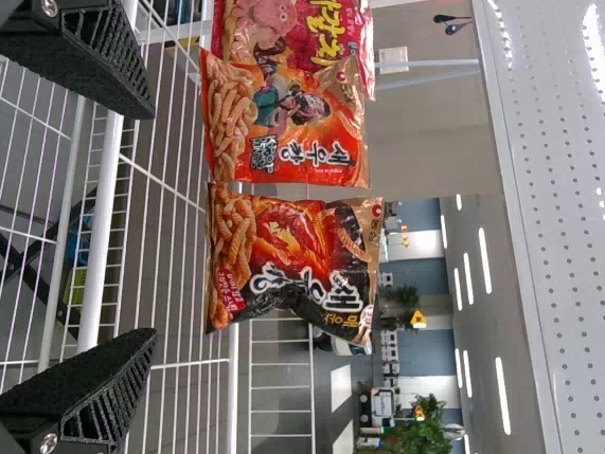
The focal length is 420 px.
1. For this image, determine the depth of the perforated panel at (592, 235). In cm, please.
The perforated panel at (592, 235) sits 45.7 centimeters from the camera.
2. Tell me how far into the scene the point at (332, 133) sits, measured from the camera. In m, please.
The camera is separated from the point at (332, 133) by 0.511 meters.
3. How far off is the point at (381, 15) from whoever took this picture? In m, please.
In camera coordinates, the point at (381, 15) has a depth of 1.821 meters.
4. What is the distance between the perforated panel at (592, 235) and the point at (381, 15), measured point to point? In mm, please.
distance from the perforated panel at (592, 235) to the point at (381, 15) is roughly 1666 millimeters
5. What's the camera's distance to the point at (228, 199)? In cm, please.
The estimated depth of the point at (228, 199) from the camera is 46.9 centimeters.
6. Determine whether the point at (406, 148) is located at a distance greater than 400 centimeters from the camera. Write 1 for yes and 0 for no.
0
